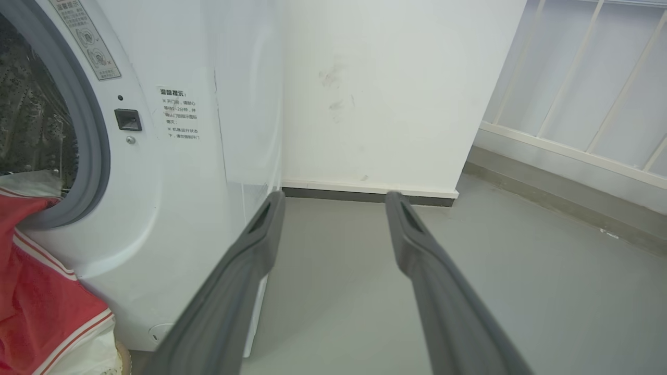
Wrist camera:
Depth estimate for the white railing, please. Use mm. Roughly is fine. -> 1249
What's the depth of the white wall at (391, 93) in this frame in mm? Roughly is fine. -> 853
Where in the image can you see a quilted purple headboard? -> no quilted purple headboard in this image
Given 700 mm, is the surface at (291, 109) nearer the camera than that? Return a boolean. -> false
